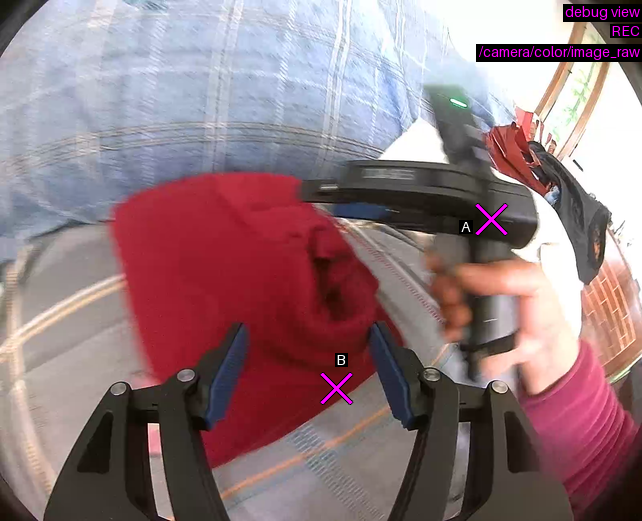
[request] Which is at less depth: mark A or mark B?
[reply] mark A
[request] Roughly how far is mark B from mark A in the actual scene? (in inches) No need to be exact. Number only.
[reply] 6
